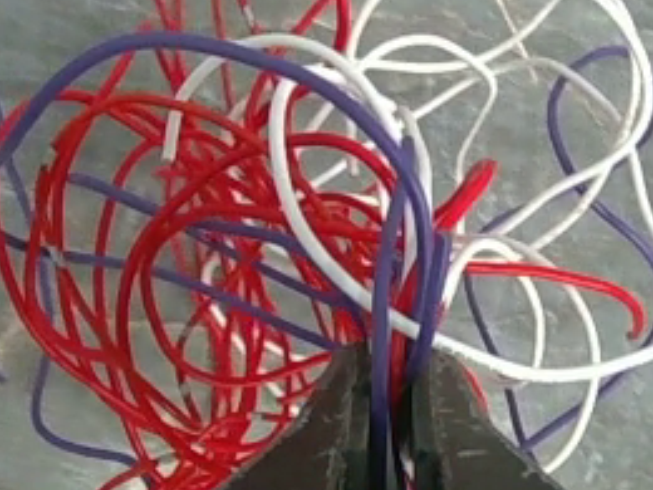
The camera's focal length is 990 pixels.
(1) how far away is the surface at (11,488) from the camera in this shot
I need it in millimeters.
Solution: 245mm.
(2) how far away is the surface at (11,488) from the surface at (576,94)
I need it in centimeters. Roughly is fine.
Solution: Approximately 21cm.
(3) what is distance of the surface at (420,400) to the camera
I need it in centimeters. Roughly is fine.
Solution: 12cm, roughly.
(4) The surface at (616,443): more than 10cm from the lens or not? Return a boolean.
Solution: True
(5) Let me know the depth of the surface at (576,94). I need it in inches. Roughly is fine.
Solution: I'd say 13in.
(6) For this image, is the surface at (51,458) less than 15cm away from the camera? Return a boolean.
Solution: False
